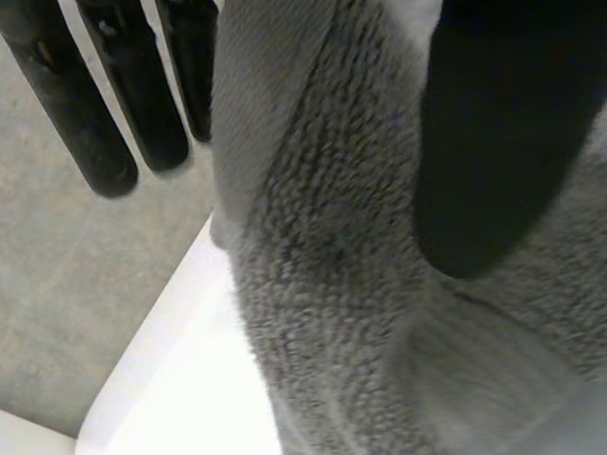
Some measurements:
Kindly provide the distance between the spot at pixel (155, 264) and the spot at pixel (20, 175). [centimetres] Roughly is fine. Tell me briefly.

roughly 18 cm

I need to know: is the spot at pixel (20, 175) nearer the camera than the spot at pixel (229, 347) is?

no

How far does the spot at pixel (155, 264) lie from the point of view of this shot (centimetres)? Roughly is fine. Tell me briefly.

Looks like 62 cm.

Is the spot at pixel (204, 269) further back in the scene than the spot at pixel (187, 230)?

no

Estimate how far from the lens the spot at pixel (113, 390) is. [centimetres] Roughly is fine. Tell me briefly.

Maybe 58 cm.

